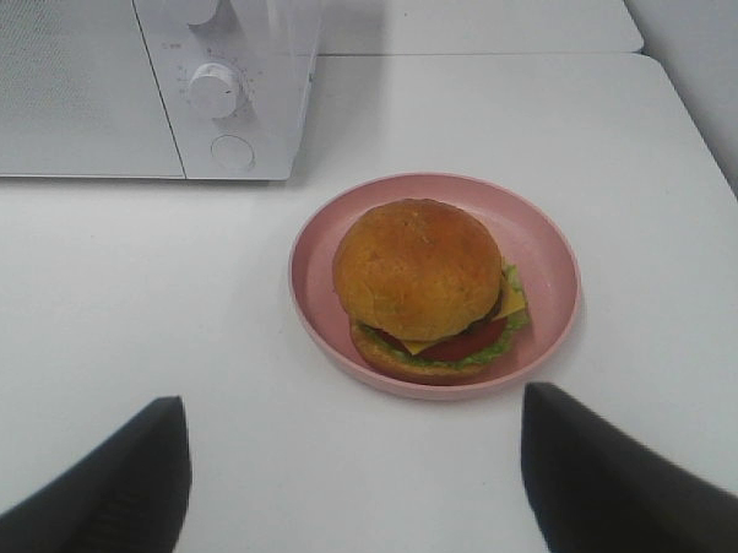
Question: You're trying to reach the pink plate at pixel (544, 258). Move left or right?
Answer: right

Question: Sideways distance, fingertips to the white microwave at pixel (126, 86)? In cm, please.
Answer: left by 16.0 centimetres

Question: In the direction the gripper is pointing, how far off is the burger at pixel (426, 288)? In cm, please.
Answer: 22.2 centimetres

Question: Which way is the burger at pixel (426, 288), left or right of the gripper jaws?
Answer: right

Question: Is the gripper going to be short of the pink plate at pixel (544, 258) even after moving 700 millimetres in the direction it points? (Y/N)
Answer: N

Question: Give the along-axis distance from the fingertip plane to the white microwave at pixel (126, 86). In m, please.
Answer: 0.395 metres

